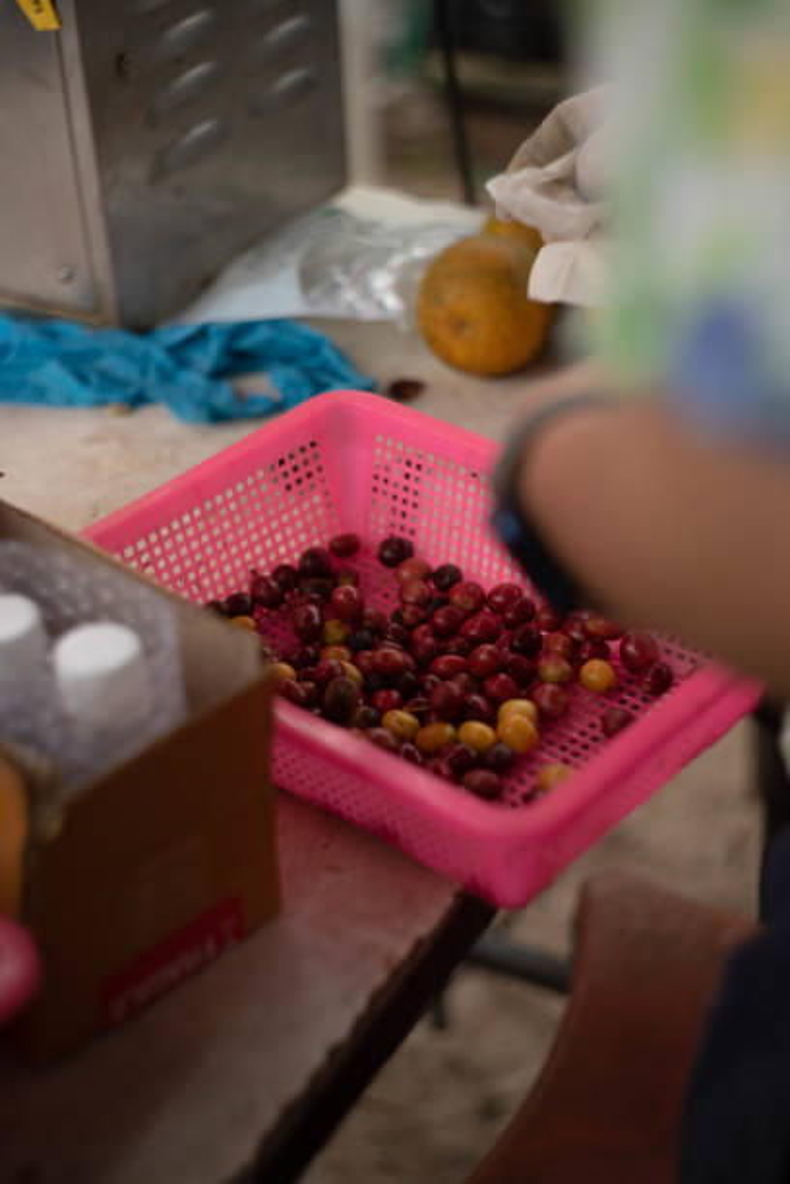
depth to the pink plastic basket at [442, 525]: 111.1 centimeters
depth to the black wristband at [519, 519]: 72.6 centimeters
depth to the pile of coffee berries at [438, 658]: 104.0 centimeters
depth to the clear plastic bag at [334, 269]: 156.2 centimeters
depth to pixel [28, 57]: 135.7 centimeters
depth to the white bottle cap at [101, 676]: 74.3 centimeters
